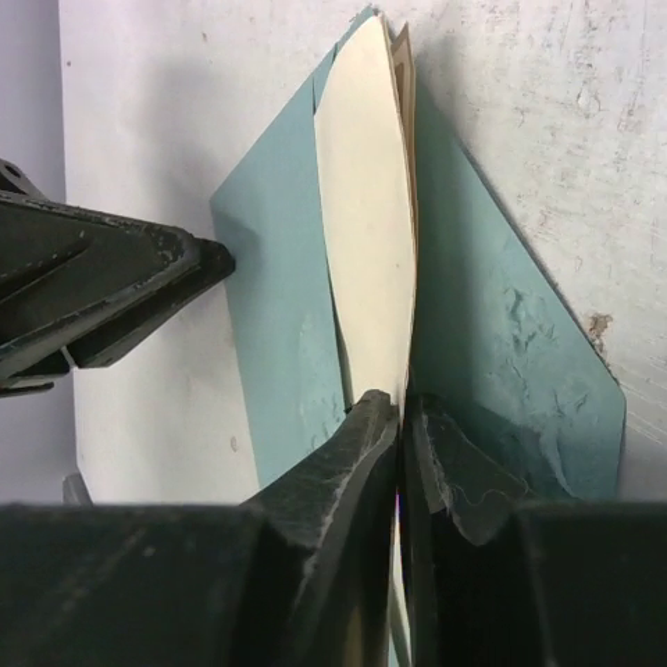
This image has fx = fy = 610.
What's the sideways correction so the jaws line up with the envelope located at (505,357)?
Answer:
About 2.3 centimetres to the right, I think.
